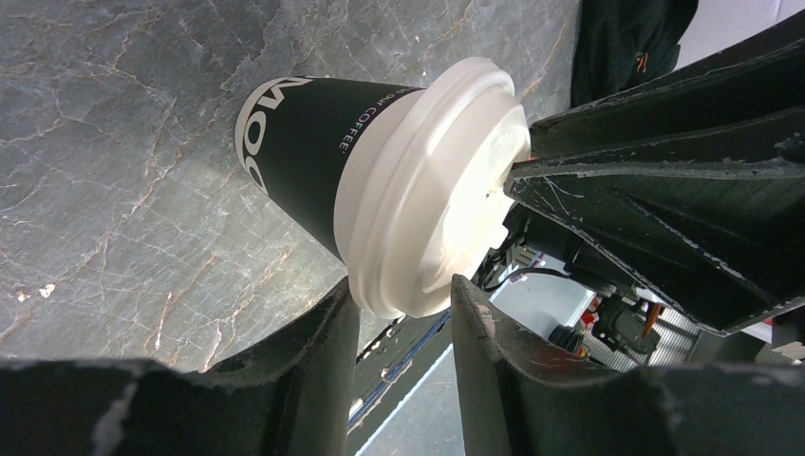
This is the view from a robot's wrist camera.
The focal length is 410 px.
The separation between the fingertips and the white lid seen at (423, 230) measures 1.5 inches.
